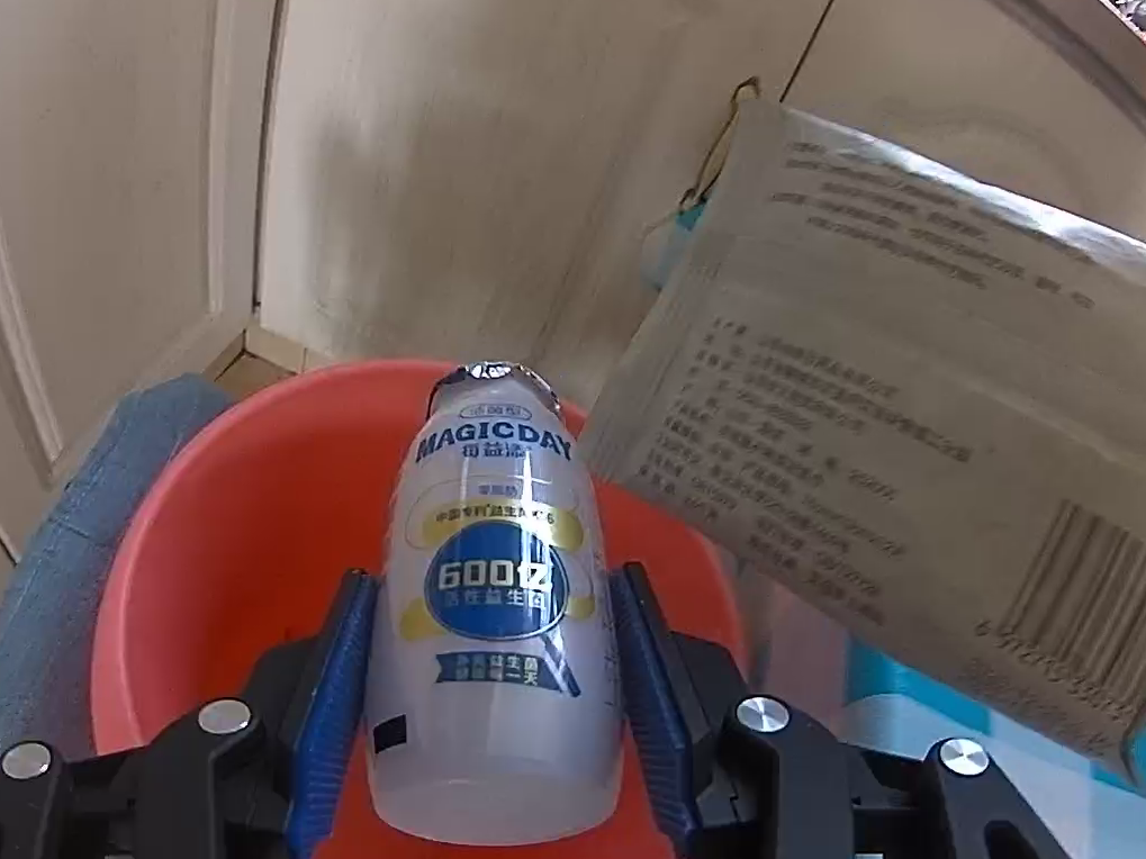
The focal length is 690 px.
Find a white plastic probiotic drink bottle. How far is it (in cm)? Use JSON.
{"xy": [495, 729], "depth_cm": 8.7}
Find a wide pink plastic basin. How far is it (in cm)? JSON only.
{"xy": [238, 546], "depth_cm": 27.0}
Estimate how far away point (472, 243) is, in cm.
62.4
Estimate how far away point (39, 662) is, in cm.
18.2
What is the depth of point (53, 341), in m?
0.456
